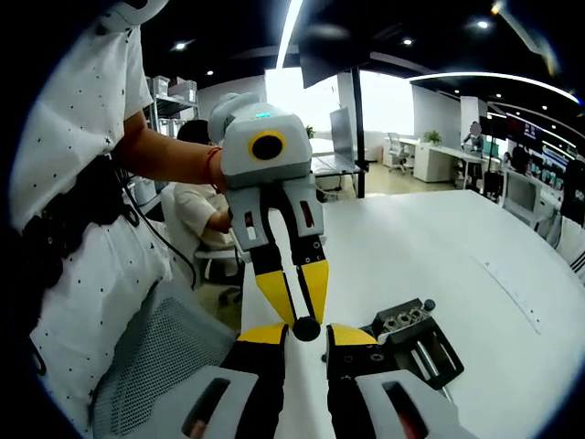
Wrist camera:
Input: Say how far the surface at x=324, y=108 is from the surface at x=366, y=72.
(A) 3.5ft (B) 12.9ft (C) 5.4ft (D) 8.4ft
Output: C
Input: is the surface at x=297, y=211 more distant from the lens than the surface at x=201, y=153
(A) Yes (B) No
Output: B
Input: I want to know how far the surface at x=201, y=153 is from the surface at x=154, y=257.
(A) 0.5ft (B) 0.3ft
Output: A
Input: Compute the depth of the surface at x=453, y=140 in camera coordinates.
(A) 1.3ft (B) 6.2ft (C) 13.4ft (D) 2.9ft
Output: C
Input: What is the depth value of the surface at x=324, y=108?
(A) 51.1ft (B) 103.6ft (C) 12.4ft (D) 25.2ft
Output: C
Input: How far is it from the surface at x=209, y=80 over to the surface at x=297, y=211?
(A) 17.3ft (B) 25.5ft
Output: A
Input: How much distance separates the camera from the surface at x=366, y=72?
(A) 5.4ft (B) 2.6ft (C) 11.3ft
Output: C
